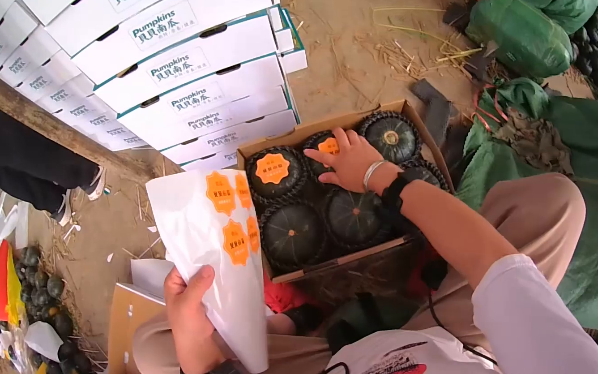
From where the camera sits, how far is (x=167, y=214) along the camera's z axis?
278mm

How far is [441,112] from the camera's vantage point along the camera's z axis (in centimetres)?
73.6

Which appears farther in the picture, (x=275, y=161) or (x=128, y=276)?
(x=128, y=276)

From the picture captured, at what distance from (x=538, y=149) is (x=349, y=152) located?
0.715 metres

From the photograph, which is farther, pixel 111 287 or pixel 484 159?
pixel 111 287

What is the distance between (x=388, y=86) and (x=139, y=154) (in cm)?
89.4

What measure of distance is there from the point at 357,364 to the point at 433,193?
25.6 centimetres

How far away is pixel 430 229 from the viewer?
322mm

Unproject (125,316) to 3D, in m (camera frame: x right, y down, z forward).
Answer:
(-0.566, 0.401, 0.681)

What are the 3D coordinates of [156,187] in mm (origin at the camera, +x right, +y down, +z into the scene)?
(-160, -1, 278)

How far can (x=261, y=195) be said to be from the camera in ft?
1.648

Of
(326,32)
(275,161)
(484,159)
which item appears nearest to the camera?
(275,161)

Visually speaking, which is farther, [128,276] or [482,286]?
[128,276]

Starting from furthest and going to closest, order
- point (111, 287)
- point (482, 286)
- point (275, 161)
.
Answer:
point (111, 287) → point (275, 161) → point (482, 286)

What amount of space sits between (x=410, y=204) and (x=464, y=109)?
0.653m

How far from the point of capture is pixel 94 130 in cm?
71.0

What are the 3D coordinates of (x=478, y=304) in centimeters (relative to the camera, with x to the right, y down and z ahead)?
(19.0, 12.4, 22.6)

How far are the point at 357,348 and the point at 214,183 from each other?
311 mm

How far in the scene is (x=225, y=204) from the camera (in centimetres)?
34.6

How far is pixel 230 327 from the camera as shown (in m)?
0.286

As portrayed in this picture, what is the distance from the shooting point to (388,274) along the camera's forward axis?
0.634 m

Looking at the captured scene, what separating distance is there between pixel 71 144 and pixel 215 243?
1.593 ft

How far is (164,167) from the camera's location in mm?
839
